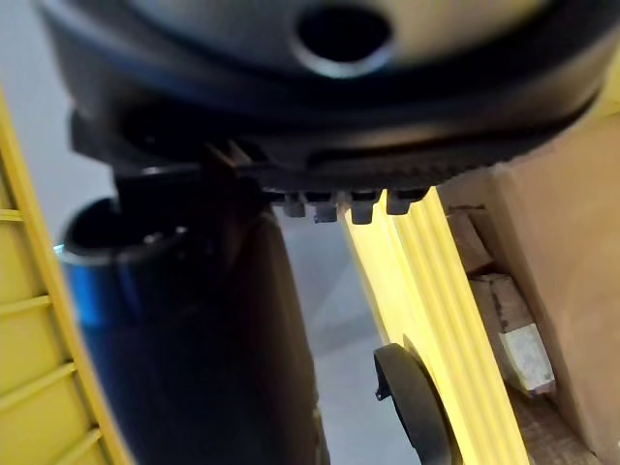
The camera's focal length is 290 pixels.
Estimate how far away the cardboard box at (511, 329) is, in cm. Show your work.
Real size ≈ 20.6 cm
Endpoints: (492, 274), (534, 394)
Apparent size = √((534 − 492)² + (394 − 274)²) = 127 px
Depth = focal length × real size ÷ apparent size = 290 × 20.6 ÷ 127 = 47.0 cm
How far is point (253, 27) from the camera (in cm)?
4.1
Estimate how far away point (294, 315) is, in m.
0.064
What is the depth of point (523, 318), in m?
0.446
